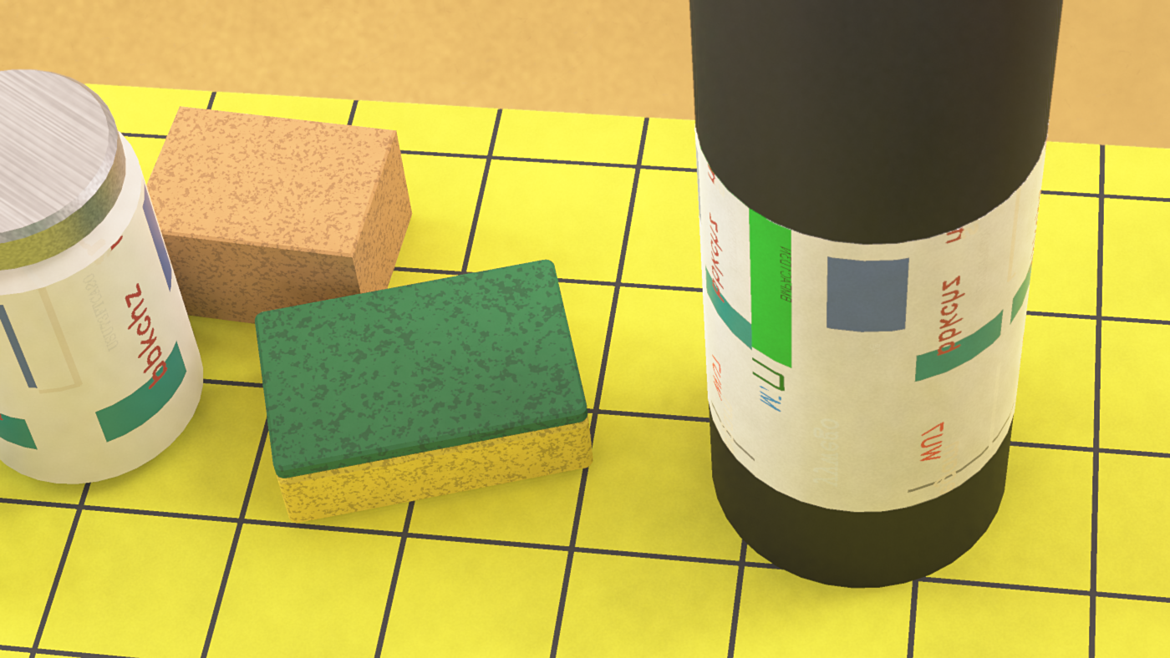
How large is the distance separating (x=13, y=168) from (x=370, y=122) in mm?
185

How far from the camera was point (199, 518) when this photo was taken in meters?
0.735

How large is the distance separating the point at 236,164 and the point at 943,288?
0.262 meters

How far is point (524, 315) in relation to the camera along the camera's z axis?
736 millimetres

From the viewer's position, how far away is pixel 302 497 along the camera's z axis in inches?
28.34

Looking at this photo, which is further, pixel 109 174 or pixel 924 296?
pixel 109 174

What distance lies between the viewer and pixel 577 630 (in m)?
0.702

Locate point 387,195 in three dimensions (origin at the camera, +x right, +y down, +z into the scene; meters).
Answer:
(-0.062, -0.042, 0.771)

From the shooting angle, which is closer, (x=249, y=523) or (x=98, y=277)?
(x=98, y=277)

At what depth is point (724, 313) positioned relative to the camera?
640mm

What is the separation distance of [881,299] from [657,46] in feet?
4.547

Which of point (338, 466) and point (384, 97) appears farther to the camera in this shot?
point (384, 97)

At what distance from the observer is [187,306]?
2.557 feet

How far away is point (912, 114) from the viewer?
0.547 metres

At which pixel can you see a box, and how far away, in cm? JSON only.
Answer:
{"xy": [277, 210], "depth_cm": 75.3}

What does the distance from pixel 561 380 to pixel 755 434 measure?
7.7 cm

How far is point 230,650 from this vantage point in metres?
0.706

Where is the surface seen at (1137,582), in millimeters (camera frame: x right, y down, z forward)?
(159, 73, 699)
